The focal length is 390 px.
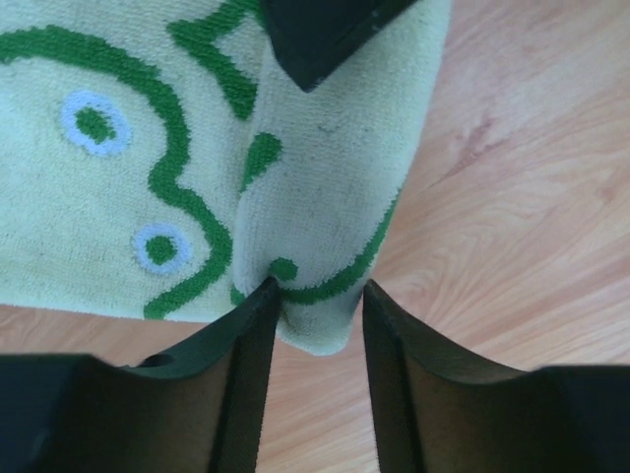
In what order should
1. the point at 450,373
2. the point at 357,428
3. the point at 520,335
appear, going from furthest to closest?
the point at 357,428 > the point at 520,335 > the point at 450,373

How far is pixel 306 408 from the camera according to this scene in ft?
0.62

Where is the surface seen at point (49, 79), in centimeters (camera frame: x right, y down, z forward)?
(-7.8, -4.6, 10.9)

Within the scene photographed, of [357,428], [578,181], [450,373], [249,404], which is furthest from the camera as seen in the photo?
[357,428]

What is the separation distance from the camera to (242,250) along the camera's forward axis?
0.427ft

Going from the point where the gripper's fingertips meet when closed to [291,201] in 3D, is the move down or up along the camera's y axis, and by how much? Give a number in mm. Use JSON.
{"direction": "up", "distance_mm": 32}

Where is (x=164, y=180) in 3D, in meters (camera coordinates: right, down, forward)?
(-0.051, -0.019, 0.123)

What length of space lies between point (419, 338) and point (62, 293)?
127mm

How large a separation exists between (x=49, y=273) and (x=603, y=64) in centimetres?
19.7

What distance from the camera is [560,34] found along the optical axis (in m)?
0.12

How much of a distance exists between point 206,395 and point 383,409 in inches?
2.08

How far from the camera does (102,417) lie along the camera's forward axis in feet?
0.12

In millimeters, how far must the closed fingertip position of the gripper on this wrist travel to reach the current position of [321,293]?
13

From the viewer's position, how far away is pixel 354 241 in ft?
0.42

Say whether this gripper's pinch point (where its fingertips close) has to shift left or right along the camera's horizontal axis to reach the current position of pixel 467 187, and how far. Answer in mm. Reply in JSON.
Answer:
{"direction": "right", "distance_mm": 53}

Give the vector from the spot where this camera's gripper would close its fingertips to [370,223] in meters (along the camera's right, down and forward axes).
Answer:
(0.017, -0.026, -0.025)

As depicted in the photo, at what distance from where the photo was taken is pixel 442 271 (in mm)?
153

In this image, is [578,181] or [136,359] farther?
[136,359]

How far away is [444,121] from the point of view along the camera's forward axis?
12.8 cm

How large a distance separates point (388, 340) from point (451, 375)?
0.091 ft

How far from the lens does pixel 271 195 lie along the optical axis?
0.12 meters

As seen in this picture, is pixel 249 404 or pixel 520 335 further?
pixel 520 335

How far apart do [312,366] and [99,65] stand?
14.1cm

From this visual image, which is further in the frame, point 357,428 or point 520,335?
point 357,428

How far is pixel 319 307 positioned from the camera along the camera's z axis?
13.9cm

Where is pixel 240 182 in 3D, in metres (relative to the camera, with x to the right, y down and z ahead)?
(-0.026, -0.018, 0.123)

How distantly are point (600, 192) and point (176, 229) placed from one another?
0.494 feet
